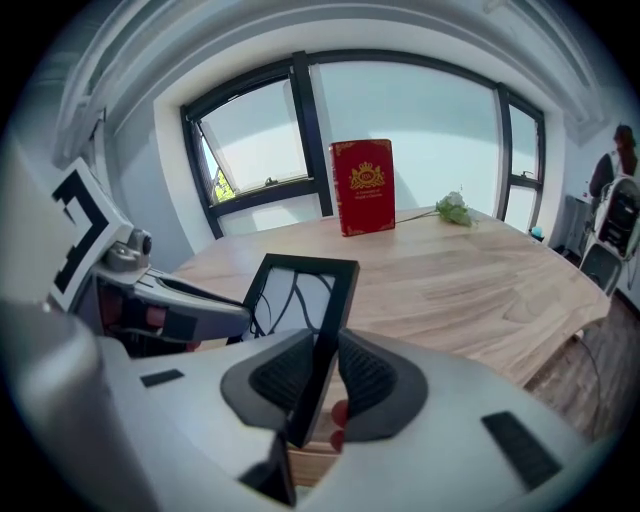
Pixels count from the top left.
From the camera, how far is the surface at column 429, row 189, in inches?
It's 37.7 inches away.
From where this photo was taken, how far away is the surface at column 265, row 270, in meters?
Estimated at 0.151 meters.
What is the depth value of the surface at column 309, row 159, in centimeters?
It's about 84.9 centimeters away.
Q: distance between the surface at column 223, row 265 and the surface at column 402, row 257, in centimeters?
I get 53.8 centimeters.
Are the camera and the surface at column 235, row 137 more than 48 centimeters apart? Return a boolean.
True
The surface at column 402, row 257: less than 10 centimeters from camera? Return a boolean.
False
